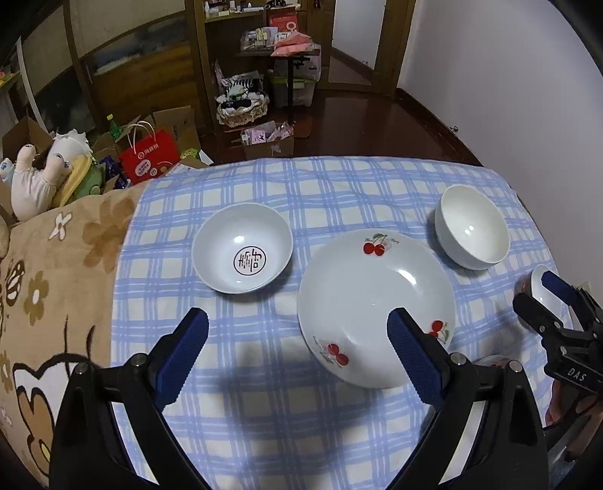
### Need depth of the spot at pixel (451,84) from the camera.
Approximately 105.2 cm

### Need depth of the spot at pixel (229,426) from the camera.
Approximately 18.1 cm

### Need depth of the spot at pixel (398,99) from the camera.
Approximately 167.3 cm

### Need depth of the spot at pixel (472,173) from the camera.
Approximately 40.2 cm

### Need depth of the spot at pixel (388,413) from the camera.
Approximately 18.9 cm

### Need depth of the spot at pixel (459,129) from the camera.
Approximately 115.4 cm

